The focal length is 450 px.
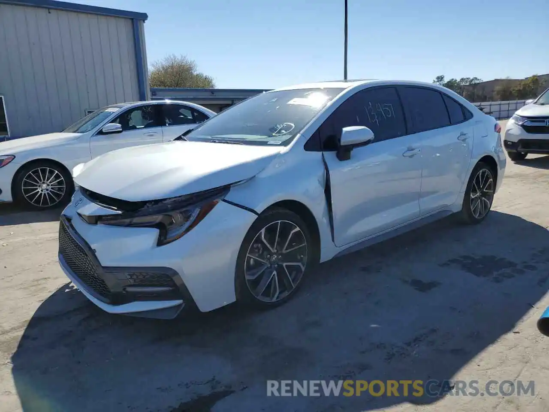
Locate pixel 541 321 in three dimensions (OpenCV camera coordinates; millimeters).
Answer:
(1095, 473, 1846)

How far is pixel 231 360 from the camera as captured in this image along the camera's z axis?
2676 mm

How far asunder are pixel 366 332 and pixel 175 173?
1.62 meters

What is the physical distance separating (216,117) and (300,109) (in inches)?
41.4

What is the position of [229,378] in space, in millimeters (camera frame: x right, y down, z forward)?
(-249, 958, 2500)

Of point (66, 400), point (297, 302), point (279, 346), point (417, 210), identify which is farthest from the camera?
point (417, 210)

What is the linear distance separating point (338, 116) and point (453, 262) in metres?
1.77

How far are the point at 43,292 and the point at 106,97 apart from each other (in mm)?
10338

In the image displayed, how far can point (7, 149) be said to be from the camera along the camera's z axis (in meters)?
6.44

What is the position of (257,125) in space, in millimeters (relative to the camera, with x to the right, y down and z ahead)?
(-145, -691, 3840)

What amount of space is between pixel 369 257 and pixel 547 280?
148 centimetres

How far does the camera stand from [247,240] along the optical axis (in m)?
2.93

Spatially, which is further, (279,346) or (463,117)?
(463,117)

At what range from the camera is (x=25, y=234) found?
5395 millimetres

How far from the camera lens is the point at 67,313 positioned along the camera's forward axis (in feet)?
10.7

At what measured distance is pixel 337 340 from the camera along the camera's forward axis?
287cm

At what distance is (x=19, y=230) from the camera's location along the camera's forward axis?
5605 mm

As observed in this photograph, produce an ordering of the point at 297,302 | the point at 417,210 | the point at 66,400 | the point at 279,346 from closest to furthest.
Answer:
the point at 66,400 < the point at 279,346 < the point at 297,302 < the point at 417,210

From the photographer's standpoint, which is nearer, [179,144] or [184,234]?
[184,234]

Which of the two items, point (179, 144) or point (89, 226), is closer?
point (89, 226)

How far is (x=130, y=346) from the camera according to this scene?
2.85 m

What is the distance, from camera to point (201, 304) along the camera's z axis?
2789 millimetres

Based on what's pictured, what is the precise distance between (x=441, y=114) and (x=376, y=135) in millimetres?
1171
